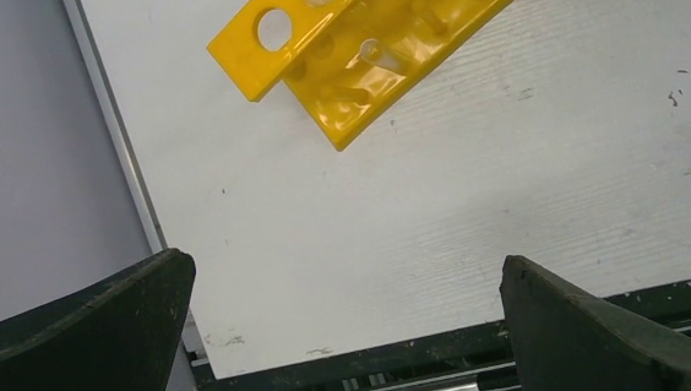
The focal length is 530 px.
As for the spot at [129, 200] and the spot at [505, 162], the farther away is the spot at [129, 200].
The camera sees the spot at [488, 172] at a depth of 13.4 inches.
From the spot at [118, 381] to the spot at [488, 172] it is 10.9 inches.
